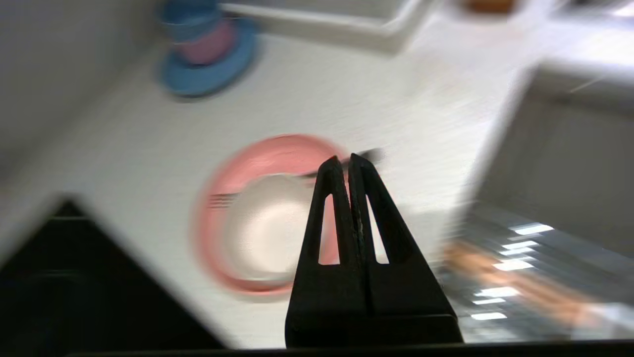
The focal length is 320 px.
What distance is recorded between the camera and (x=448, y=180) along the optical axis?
1.060 feet

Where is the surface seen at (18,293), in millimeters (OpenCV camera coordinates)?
(-406, 152, 439)

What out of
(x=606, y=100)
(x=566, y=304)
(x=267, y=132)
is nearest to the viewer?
(x=566, y=304)

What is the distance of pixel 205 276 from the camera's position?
0.37 m

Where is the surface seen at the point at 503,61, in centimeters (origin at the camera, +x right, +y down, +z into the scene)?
(22.3, -14.3, 37.6)

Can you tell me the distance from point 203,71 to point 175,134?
0.429 ft

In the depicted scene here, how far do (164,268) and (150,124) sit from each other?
283 millimetres

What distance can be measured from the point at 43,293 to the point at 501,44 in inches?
26.41

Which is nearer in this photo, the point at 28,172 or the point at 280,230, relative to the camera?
the point at 280,230

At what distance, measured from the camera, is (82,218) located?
0.48 metres

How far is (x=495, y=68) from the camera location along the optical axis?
0.37 metres

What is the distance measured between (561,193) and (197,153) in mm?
451

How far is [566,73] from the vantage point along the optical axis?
0.35m

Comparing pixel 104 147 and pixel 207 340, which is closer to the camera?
pixel 207 340

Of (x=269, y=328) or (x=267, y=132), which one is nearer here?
(x=269, y=328)

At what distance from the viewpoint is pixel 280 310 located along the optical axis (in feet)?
1.04

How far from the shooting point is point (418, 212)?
0.32 metres

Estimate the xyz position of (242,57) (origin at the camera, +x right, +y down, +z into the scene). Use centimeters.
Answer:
(-12.3, -21.0, 54.1)

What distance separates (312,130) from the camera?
1.385ft

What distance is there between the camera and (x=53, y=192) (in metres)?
0.54

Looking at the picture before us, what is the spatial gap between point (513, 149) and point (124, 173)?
0.54 meters

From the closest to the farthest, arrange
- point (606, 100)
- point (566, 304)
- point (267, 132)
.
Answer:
point (566, 304) → point (606, 100) → point (267, 132)

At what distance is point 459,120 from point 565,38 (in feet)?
0.55
